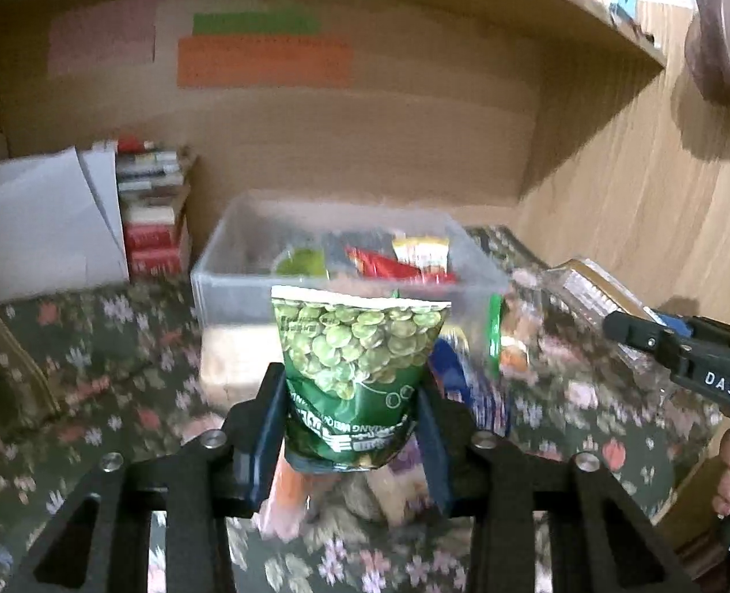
Would you say the spot at pixel x=371, y=2 is behind the spot at pixel x=202, y=324, depth-wise, from the camera's view? Answer yes or no. Yes
Camera-to-spot at pixel x=310, y=585 range? 13.5cm
Is the spot at pixel x=619, y=332 further away from the camera than the spot at pixel x=562, y=28? Answer yes or no. No
What's the depth of the spot at pixel x=580, y=81 in this frame? 37.2cm
Please tell me the depth of the spot at pixel x=83, y=318 as seen from the camera. 23.7cm
Could you tell me how far apart the spot at pixel x=580, y=81 and the spot at pixel x=562, y=28 really are? 12.4cm
